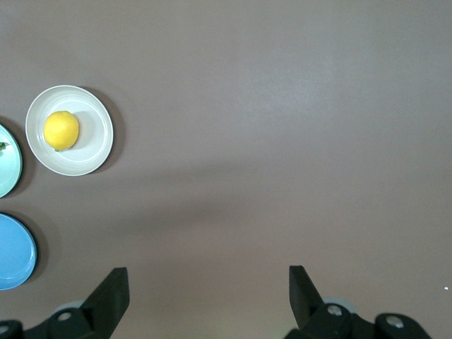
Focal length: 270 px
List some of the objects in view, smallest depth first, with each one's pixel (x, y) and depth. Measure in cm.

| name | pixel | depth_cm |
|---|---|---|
| yellow lemon | [61, 129] | 55.5 |
| white plate | [93, 145] | 61.1 |
| blue plate | [10, 157] | 62.6 |
| blue plate | [18, 246] | 65.8 |

